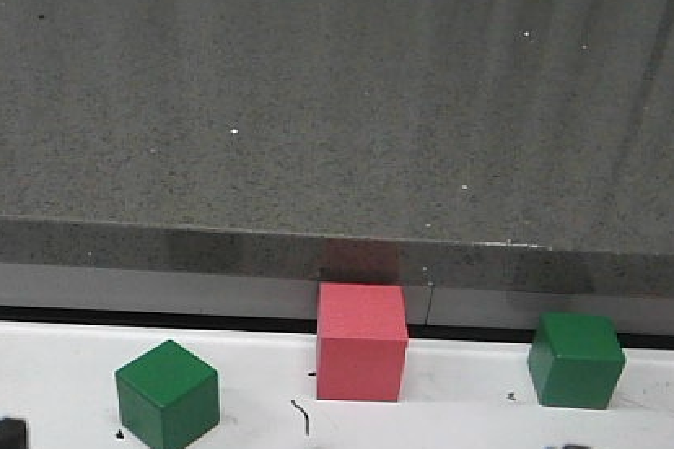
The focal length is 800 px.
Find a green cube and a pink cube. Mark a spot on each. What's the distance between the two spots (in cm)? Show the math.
Green cube: at (165, 389), depth ≈ 50.4 cm
Pink cube: at (360, 350), depth ≈ 53.8 cm
Gap in the image plane ≈ 12.8 cm
Depth gap = 53.8 - 50.4 = 3.4 cm
Distance = √(gap in the image plane² + depth gap²) = √(12.8² + 3.4²) = 13.2 cm
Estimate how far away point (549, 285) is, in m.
0.591
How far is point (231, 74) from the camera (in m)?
0.776
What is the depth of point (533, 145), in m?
0.689
